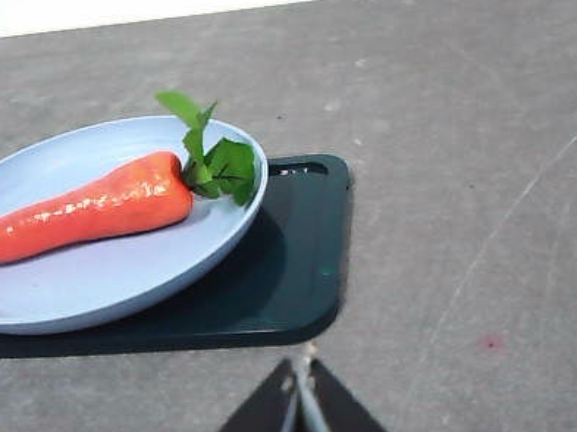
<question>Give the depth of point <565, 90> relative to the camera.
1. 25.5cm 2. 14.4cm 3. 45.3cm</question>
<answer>3.</answer>
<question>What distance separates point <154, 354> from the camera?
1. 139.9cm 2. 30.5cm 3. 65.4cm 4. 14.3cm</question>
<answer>2.</answer>
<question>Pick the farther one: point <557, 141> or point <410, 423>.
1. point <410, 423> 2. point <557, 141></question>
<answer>2.</answer>
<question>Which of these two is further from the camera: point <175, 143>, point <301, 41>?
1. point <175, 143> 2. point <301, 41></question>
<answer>2.</answer>
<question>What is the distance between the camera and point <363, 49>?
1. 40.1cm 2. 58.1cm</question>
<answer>2.</answer>
